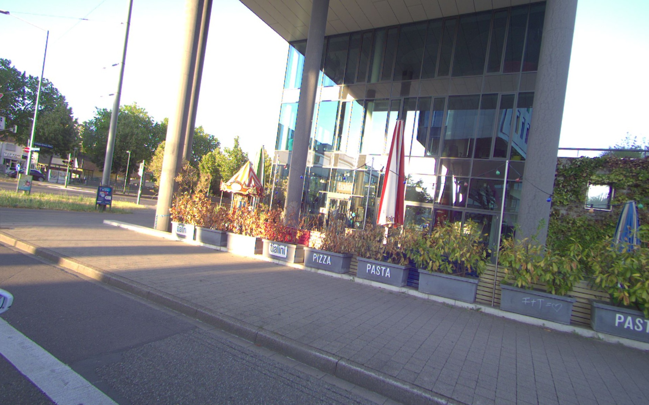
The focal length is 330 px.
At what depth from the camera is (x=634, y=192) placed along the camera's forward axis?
604 inches

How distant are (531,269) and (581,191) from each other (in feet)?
47.3

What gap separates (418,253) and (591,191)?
15.2 m

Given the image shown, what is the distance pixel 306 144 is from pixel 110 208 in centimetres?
1159

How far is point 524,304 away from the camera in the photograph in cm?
545

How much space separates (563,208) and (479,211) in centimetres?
620

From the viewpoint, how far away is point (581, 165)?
1623 cm

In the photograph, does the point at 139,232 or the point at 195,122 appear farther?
the point at 195,122

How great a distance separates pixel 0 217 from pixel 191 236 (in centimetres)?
664

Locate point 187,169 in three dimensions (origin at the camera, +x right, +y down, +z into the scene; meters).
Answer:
(-4.96, -1.46, 11.97)

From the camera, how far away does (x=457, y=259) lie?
5.99 m

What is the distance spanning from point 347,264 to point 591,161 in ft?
51.0

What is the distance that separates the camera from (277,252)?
26.0 feet

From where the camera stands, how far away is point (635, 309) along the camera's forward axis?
5.07m

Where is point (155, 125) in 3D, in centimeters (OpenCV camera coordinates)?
(-3556, -1734, 6981)

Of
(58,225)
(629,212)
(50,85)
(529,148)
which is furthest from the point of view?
(50,85)

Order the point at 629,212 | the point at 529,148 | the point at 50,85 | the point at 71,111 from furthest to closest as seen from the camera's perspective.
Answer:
the point at 50,85 → the point at 71,111 → the point at 629,212 → the point at 529,148

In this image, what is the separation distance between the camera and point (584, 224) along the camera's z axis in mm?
16006

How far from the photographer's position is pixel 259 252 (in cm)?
849

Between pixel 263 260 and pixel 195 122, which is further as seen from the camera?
pixel 195 122

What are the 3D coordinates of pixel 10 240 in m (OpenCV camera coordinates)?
(-6.73, 0.59, 7.12)

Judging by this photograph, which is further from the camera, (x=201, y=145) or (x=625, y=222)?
(x=201, y=145)

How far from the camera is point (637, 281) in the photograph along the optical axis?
477 centimetres
